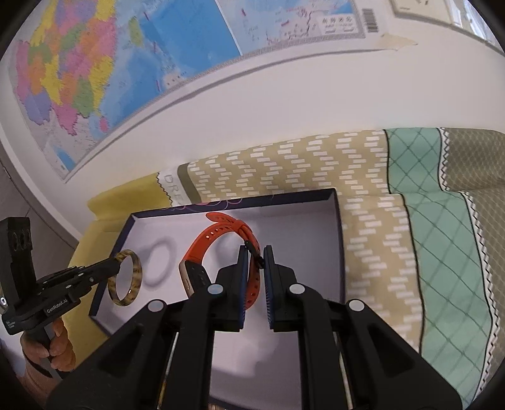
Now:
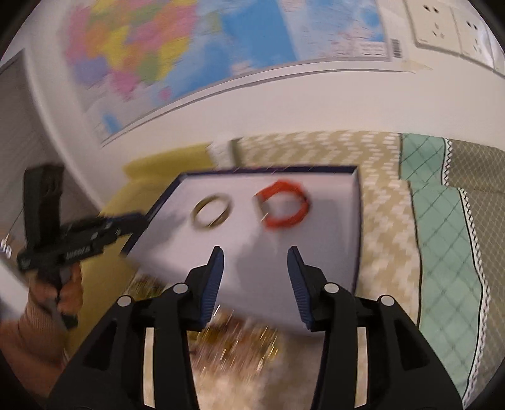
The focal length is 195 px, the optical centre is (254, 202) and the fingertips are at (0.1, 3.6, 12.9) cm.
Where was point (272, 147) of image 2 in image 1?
[226, 169]
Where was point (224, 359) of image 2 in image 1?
out of view
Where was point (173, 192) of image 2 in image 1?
[127, 237]
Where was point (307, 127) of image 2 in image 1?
[267, 139]
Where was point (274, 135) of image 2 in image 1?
[227, 154]
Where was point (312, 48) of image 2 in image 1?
[256, 35]
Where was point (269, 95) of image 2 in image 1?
[211, 106]
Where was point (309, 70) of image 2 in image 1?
[256, 65]
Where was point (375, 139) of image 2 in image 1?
[354, 142]
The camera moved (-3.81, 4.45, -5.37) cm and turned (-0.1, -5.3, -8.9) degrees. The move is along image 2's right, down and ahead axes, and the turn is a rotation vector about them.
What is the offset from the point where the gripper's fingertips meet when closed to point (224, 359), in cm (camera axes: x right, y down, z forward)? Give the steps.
In image 1: out of view, so can't triangulate
Estimated depth ≈ 13.4 cm
Right of the camera ≈ -2.8 cm
Down from the camera ≈ 14.4 cm
From the fingertips = (right, down, depth) - fingertips = (-2.8, 14.4, 13.4) - (0.1, 3.6, 12.9) = (-2.9, 10.8, 0.5) cm
Would the fingertips close on that exact spot? no
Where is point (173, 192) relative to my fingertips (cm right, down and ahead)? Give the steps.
In image 1: (127, 237)
Lens distortion: too large to triangulate
Estimated depth ≈ 33.0 cm
Right of the camera ≈ -14.6 cm
Down from the camera ≈ -1.8 cm
From the fingertips = (right, down, depth) - fingertips = (-14.6, -1.8, 33.0) - (0.1, 3.6, 12.9) = (-14.7, -5.4, 20.1) cm
Would the fingertips close on that exact spot? no
